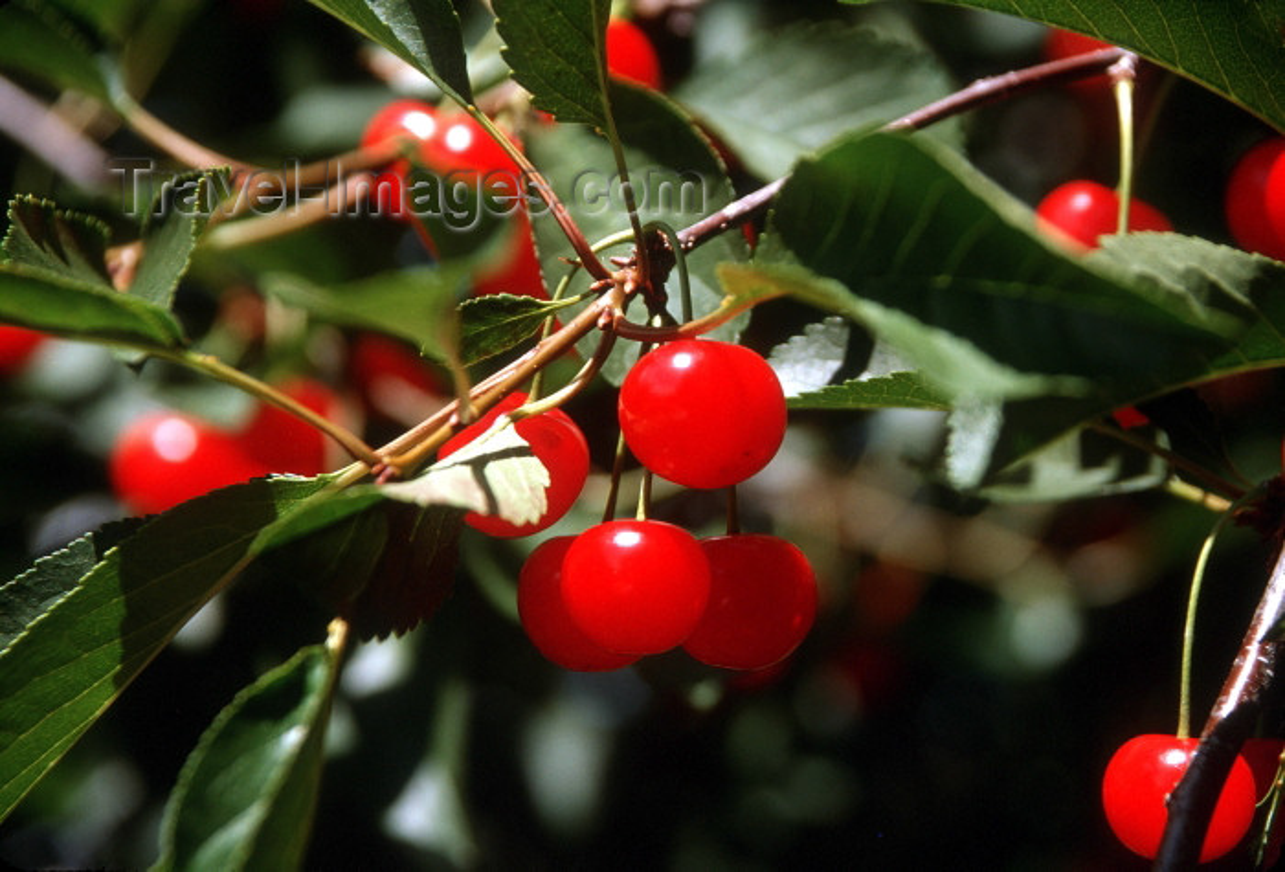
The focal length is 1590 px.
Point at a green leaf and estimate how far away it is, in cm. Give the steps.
Pixel: (981, 281)
Edge pixels: (782, 193), (1194, 373)
Size in the image = sqrt((1194 - 782)^2 + (373 - 193)^2) = 450 px
Physical size: about 4.5 cm
Depth = focal length * physical size / size in the image = 1590 * 4.5 / 450 = 15.9 cm
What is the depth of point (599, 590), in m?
0.199
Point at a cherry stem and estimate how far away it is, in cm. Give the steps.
Pixel: (1192, 625)
Edge pixels: (1177, 737), (1238, 502)
Size in the image = sqrt((1238 - 1177)^2 + (737 - 502)^2) = 243 px
Physical size: about 3.2 cm
Depth = focal length * physical size / size in the image = 1590 * 3.2 / 243 = 20.9 cm
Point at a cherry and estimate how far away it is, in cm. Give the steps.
Pixel: (702, 412)
Edge pixels: (619, 401), (784, 423)
Size in the image = sqrt((784 - 619)^2 + (423 - 401)^2) = 166 px
Physical size: about 2.0 cm
Depth = focal length * physical size / size in the image = 1590 * 2.0 / 166 = 19.2 cm
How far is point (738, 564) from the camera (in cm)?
21.5
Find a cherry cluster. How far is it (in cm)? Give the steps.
Pixel: (652, 557)
Edge pixels: (630, 663), (696, 340)
Size in the image = sqrt((696 - 630)^2 + (663 - 340)^2) = 330 px
Physical size: about 4.2 cm
Depth = focal length * physical size / size in the image = 1590 * 4.2 / 330 = 20.2 cm
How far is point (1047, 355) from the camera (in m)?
0.156
